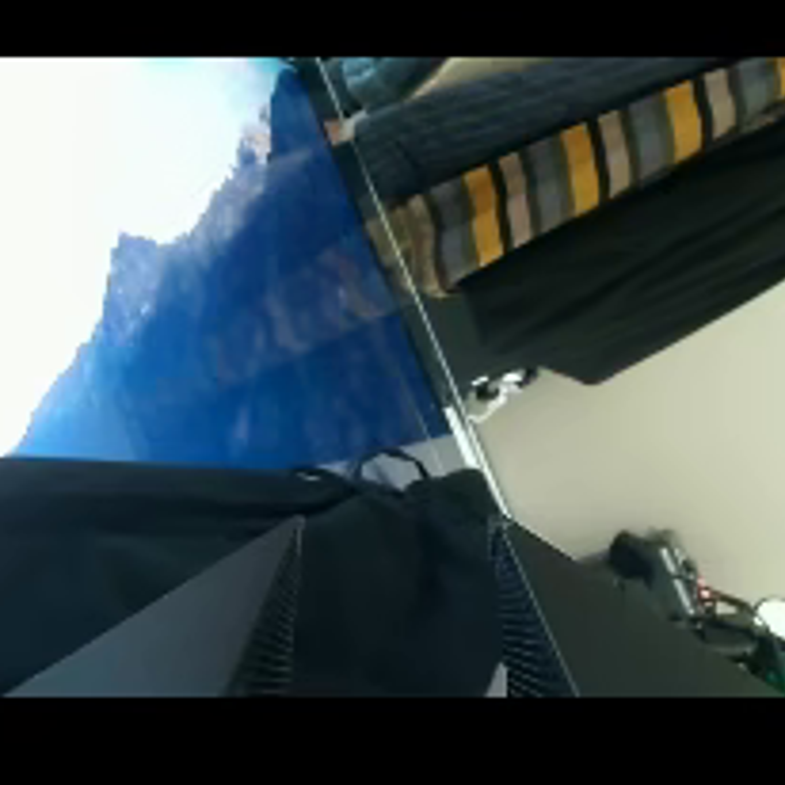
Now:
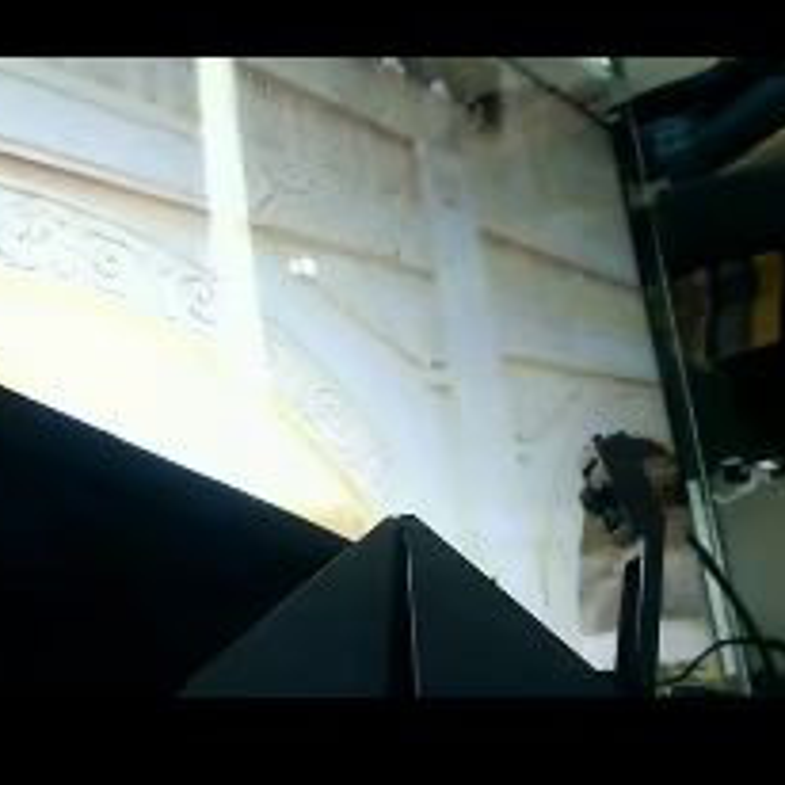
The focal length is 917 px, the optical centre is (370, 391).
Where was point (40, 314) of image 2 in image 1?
out of view
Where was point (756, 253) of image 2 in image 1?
[465, 173]
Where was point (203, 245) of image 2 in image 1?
out of view
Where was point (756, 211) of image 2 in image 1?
[457, 131]
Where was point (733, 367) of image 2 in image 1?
[466, 288]
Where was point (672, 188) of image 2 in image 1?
[374, 120]
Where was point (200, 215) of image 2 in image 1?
out of view
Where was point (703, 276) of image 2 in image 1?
[421, 203]
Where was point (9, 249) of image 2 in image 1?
out of view
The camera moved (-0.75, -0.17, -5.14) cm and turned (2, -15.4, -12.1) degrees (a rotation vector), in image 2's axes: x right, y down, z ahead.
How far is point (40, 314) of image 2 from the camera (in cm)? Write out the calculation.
In image 1: out of view, so can't triangulate
Depth ≈ 43.2 cm
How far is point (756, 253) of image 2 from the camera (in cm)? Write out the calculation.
In image 1: (465, 173)
Lens distortion: small
With the camera's turn undone = (465, 173) rotated by (-2, 15.4, 12.1) degrees = (769, 245)
Shift in x = 769 - 756 = 13 px
Pixels from centre = 769 - 370 = 399 px
Depth = (focal length · move right - pixels from centre · move ahead) / shift = (917 · (-0.75) - 399 · (-5.14)) / 13 = (-687.75 - (-2050.86)) / 13 = 1363.11 / 13 = 104.9 cm
